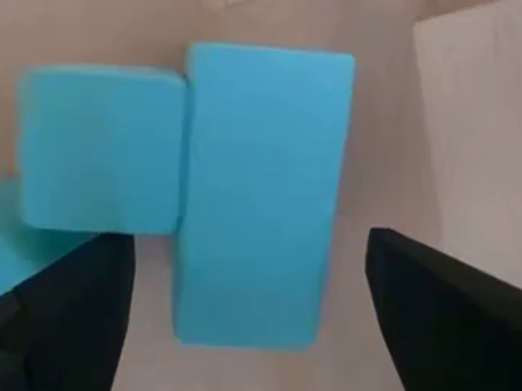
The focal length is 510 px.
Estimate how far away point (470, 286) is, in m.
0.076
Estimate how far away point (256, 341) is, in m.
0.098
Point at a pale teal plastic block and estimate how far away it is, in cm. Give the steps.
Pixel: (267, 92)
Edges: (247, 346), (272, 48)
Size in the image = √((272 - 247)² + (346 - 48)²) = 299 px
Physical size ≈ 5.6 cm
Depth = focal length · physical size / size in the image = 510 · 5.6 / 299 = 9.6 cm
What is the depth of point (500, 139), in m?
0.128
